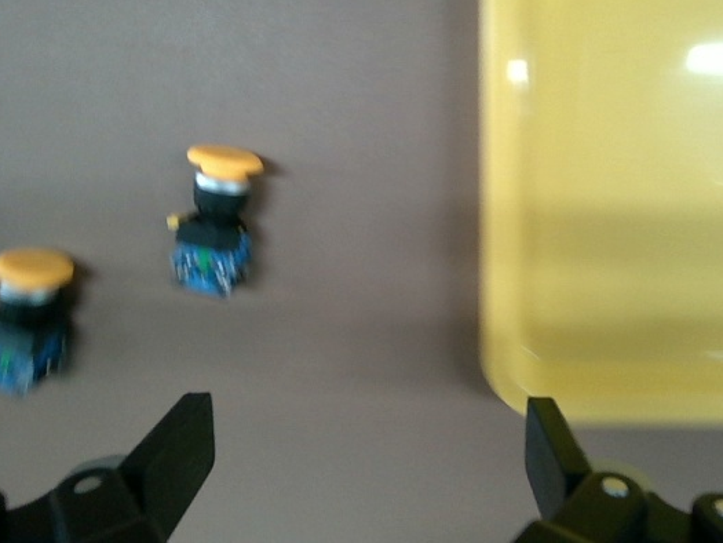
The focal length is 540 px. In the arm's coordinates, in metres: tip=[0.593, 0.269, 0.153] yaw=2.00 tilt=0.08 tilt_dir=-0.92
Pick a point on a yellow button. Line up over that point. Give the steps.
Yellow button: at (30, 268)
Going straight down, the gripper lands at: (408, 281)
Gap right in the image ≈ -0.217 m
Gap up in the image ≈ 0.012 m
Image right, in the arm's axes = (cos(yaw), sin(yaw)) = (cos(2.00), sin(2.00)) = (-0.416, 0.909)
Image up, in the arm's axes = (-sin(yaw), cos(yaw)) = (-0.909, -0.416)
Move = gap right × image right + gap up × image up = -0.217 × (-0.416, 0.909) + 0.012 × (-0.909, -0.416) = (0.079, -0.202) m
New position = tip + move = (0.593, 0.269) + (0.079, -0.202) = (0.672, 0.067) m
Distance to move = √(0.079² + (-0.202)²) = 0.217 m
Already lined up (within 0.02 m)? 0.217 ≥ 0.02, so no
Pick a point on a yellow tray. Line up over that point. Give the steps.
Yellow tray: at (664, 29)
Going straight down, the gripper lands at: (408, 281)
Gap right in the image ≈ 0.137 m
Gap up in the image ≈ 0.139 m
Image right, in the arm's axes = (cos(yaw), sin(yaw)) = (cos(2.00), sin(2.00)) = (-0.416, 0.909)
Image up, in the arm's axes = (-sin(yaw), cos(yaw)) = (-0.909, -0.416)
Move = gap right × image right + gap up × image up = 0.137 × (-0.416, 0.909) + 0.139 × (-0.909, -0.416) = (-0.183, 0.067) m
New position = tip + move = (0.593, 0.269) + (-0.183, 0.067) = (0.410, 0.336) m
Distance to move = √((-0.183)² + 0.067²) = 0.195 m
Already lined up (within 0.02 m)? 0.195 ≥ 0.02, so no
